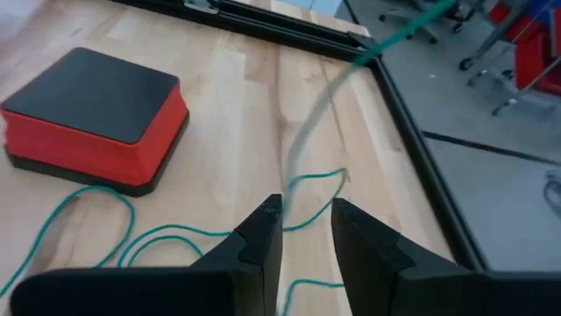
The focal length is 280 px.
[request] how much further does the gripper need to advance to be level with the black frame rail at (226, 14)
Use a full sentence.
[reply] Depth-wise, along the approach, the black frame rail at (226, 14) lies in front of the fingers by 40.4cm.
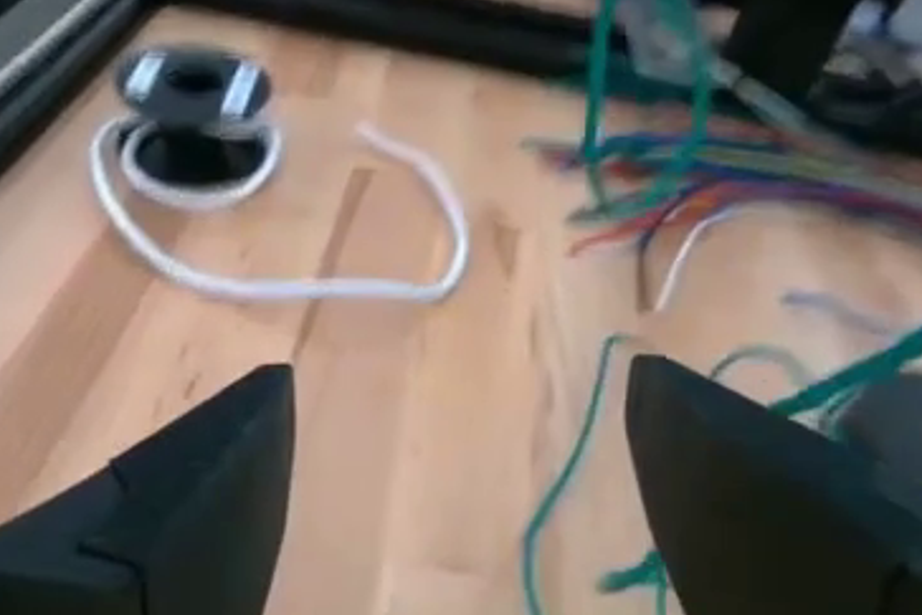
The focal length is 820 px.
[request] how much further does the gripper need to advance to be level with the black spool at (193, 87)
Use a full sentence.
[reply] Depth-wise, along the approach, the black spool at (193, 87) lies in front of the fingers by 27.4cm.
